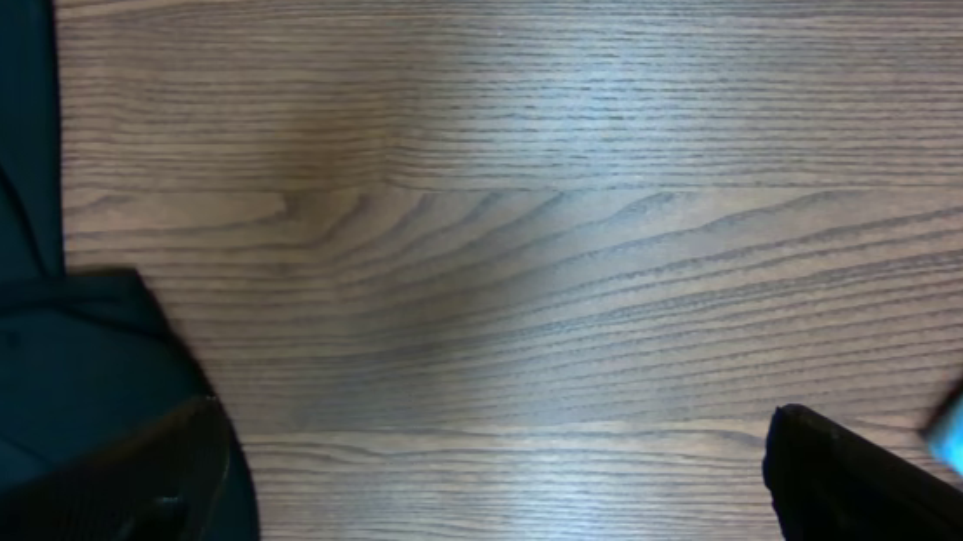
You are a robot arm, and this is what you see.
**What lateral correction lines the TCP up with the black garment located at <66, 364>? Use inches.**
8 in left

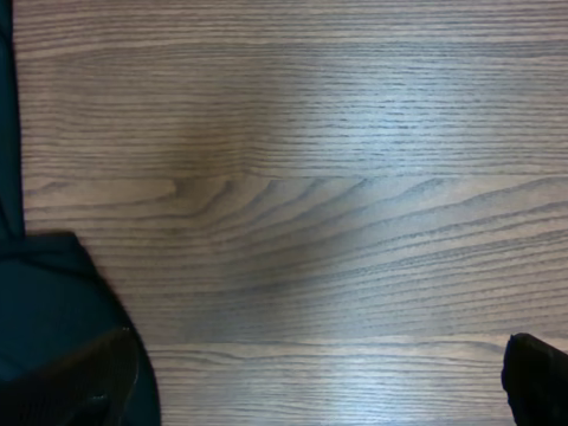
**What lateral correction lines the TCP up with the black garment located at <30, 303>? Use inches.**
8 in left

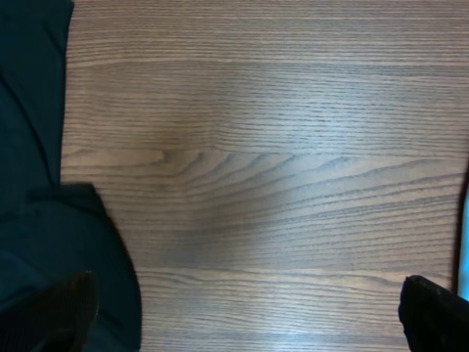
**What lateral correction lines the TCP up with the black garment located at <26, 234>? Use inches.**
9 in left

